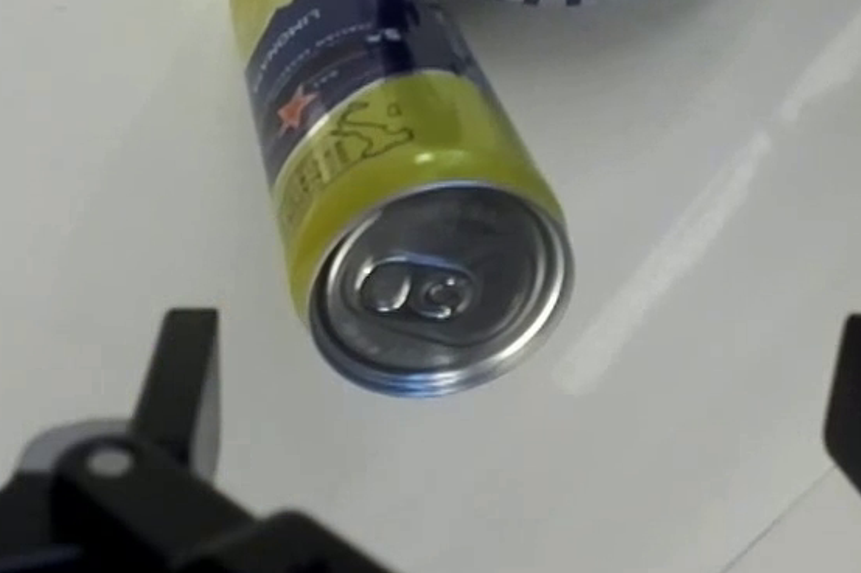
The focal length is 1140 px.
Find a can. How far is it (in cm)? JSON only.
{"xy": [414, 199], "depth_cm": 21.4}
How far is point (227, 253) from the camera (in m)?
0.395
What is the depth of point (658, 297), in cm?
44.1
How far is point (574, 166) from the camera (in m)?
0.398
